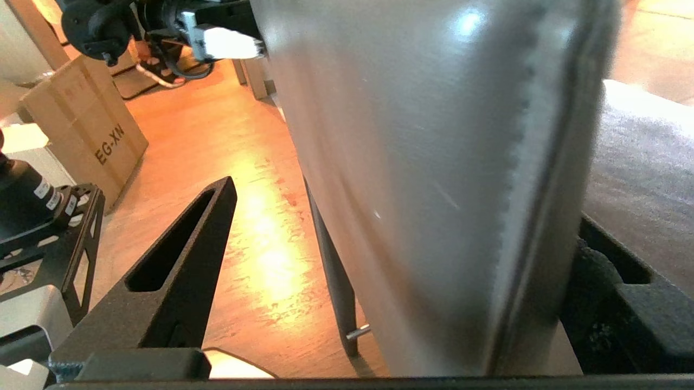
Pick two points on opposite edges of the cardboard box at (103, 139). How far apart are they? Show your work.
True span: about 46.0 cm
Opposite edges: (51, 76), (134, 176)
Span in pixels = sqrt((134 - 51)^2 + (176 - 76)^2) = 130 px
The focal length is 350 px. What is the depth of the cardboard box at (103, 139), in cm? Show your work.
Distance from the camera = focal length * true span / span in pixels = 350 * 46.0 / 130 = 123.8 cm
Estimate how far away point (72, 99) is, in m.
1.17
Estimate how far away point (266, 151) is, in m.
1.49
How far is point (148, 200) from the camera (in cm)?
130.6
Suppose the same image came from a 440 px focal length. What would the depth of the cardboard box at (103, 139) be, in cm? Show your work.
Distance from the camera = focal length * true span / span in pixels = 440 * 46.0 / 130 = 155.7 cm
